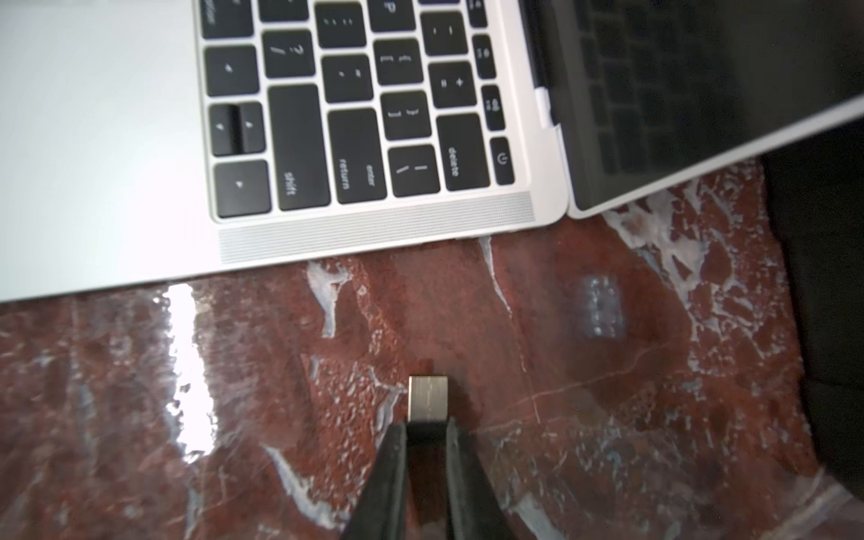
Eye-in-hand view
The true width of the wireless mouse receiver is 13 mm.
Along the camera's viewing axis, the wireless mouse receiver is 99 mm out.
The laptop appears at a camera distance of 92 mm.
